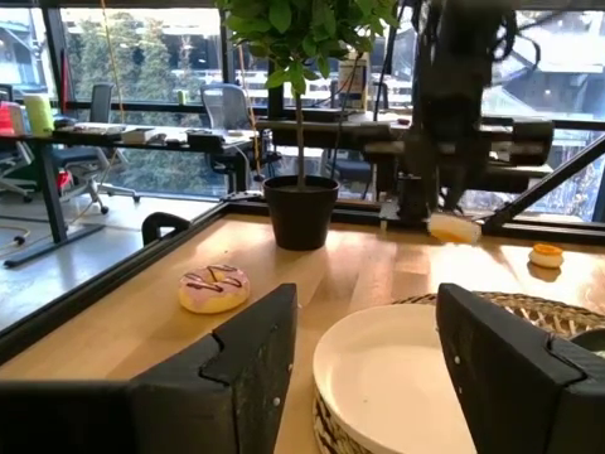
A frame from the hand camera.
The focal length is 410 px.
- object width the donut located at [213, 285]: 7 cm.
